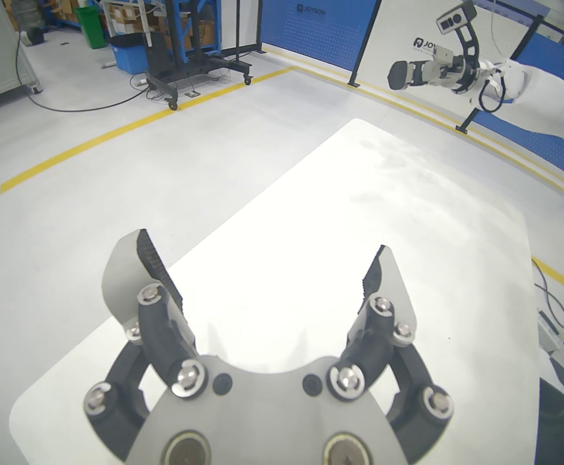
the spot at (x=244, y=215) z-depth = 39 cm.
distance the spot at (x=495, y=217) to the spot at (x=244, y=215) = 66 cm.
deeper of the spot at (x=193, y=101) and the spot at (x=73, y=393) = The spot at (x=193, y=101).
